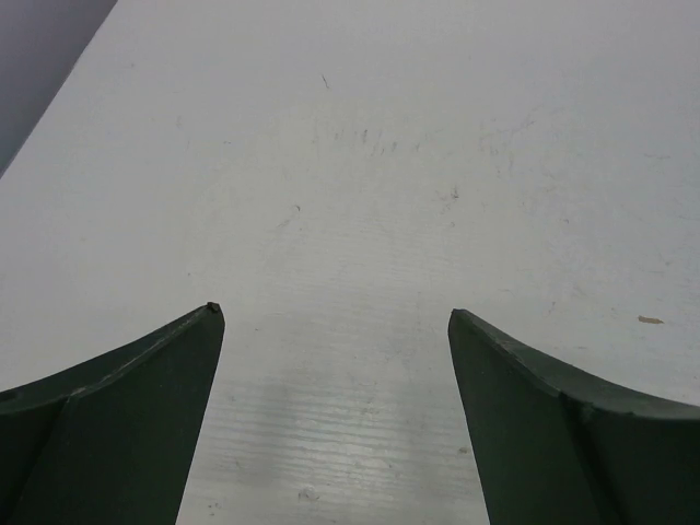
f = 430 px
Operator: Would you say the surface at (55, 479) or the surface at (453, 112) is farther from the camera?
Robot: The surface at (453, 112).
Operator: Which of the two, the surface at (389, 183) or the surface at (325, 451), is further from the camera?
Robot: The surface at (389, 183) is further.
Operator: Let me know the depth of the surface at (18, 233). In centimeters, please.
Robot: That's 24.9cm.
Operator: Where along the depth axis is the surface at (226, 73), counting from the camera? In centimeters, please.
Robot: 31.6cm or so.
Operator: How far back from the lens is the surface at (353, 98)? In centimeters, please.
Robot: Somewhere near 30.2cm.
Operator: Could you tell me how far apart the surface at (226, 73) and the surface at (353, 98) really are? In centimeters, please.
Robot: About 9.8cm apart.
